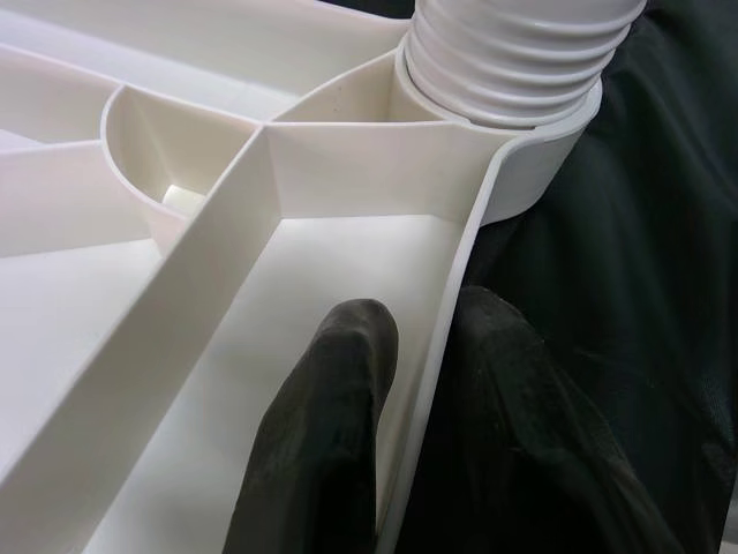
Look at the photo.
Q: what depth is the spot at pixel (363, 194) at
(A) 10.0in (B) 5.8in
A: (B)
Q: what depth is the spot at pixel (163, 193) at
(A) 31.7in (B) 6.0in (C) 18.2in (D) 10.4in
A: (B)
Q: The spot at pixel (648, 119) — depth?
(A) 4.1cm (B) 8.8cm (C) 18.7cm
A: (C)
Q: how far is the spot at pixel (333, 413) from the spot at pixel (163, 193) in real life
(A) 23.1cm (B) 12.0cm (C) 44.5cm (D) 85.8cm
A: (B)
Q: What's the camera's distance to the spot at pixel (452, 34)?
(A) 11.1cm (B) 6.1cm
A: (A)
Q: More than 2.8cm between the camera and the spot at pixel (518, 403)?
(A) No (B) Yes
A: (B)
